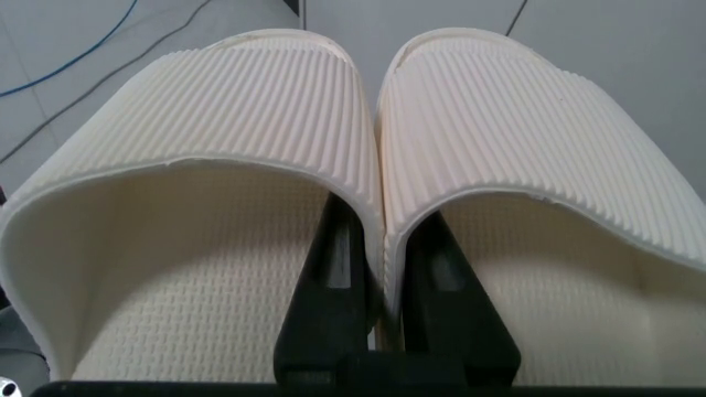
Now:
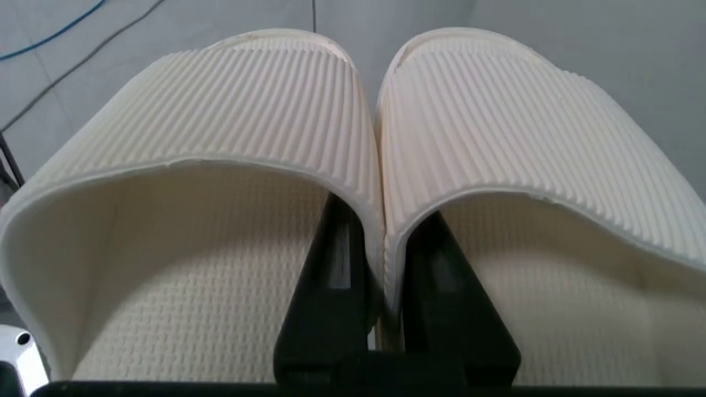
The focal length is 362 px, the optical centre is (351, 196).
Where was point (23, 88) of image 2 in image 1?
[19, 125]
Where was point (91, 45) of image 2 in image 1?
[88, 84]
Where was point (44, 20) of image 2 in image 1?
[43, 59]
